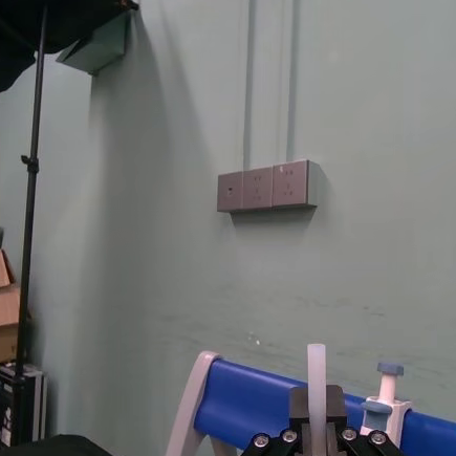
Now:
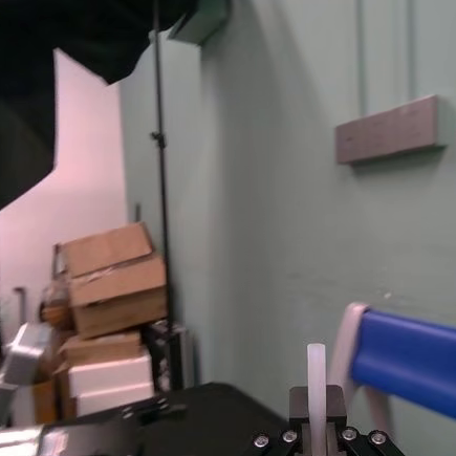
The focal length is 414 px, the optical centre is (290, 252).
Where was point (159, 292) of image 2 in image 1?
[13, 331]
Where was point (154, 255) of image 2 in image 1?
[12, 287]
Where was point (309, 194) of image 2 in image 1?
[190, 237]
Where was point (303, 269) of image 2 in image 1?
[177, 313]
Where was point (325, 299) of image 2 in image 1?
[197, 344]
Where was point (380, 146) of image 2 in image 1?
[257, 199]
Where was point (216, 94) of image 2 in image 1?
[104, 126]
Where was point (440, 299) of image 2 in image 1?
[304, 348]
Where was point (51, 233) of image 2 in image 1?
out of view
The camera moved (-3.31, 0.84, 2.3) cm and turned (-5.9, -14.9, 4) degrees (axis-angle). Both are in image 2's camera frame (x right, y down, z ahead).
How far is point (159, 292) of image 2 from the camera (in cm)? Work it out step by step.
Same point in image 1: (13, 331)
Lens distortion: small
Without the rotation = (13, 331) rotated by (5.9, 14.9, -4) degrees = (155, 294)
Disparity in x = 155 - 159 = -4 px, too small to triangulate
Depth by eye: about 188.6 cm
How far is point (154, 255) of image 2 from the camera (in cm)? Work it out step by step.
Same point in image 1: (12, 287)
Lens distortion: small
Without the rotation = (12, 287) rotated by (5.9, 14.9, -4) degrees = (150, 256)
Disparity in x = 150 - 154 = -4 px, too small to triangulate
Depth by eye: about 189.1 cm
